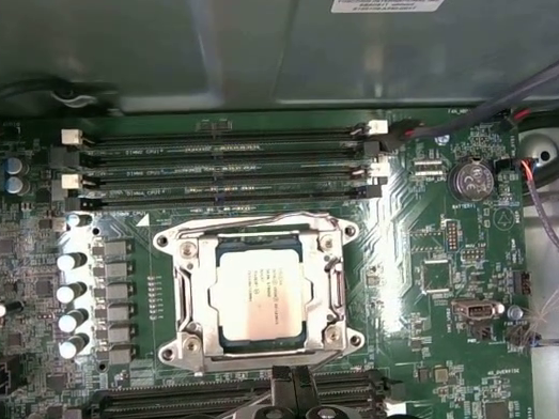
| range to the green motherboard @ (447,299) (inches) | 9 |
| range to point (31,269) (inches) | 8 |
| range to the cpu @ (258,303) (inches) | 8 |
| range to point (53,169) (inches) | 8 |
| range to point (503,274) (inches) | 9 |
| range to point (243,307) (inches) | 8 |
